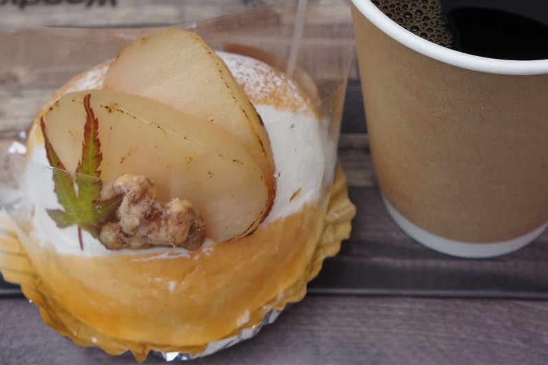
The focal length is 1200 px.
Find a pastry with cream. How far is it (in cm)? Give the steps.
Position in the image: (175, 198)
Edges: (53, 325), (290, 78)
Size in the image = √((290 - 53)² + (325 - 78)²) = 342 px
Physical size ≈ 9.5 cm
Distance from the camera = focal length × physical size / size in the image = 1200 × 9.5 / 342 = 33.3 cm
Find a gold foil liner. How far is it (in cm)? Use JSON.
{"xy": [84, 334], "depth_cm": 34.7}
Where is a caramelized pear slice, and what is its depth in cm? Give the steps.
Position in the image: (166, 156)
Edges: (56, 102), (269, 206)
Size in the image = √((269 - 56)² + (206 - 102)²) = 237 px
Physical size ≈ 6.3 cm
Distance from the camera = focal length × physical size / size in the image = 1200 × 6.3 / 237 = 31.9 cm
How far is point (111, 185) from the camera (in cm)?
31.3
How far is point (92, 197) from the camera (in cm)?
31.7
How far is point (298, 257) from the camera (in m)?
0.356
